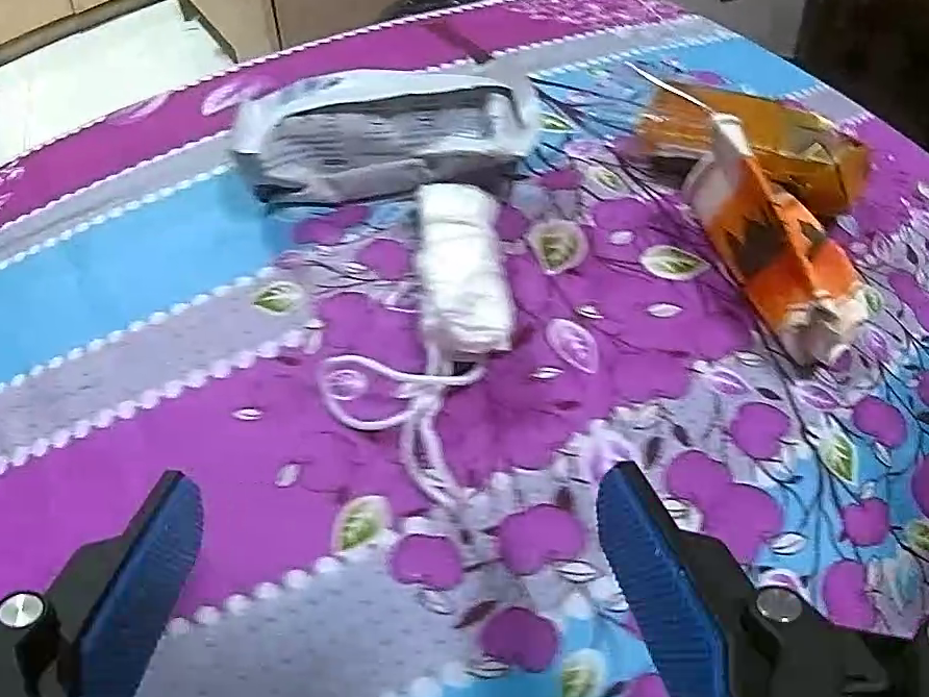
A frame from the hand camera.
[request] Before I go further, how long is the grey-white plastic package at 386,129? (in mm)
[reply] 123
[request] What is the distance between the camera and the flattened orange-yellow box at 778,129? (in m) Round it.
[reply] 0.23
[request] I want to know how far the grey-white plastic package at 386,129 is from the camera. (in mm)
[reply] 252
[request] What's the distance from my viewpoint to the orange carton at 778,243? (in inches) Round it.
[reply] 7
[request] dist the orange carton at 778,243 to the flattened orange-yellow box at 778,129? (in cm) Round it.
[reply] 8
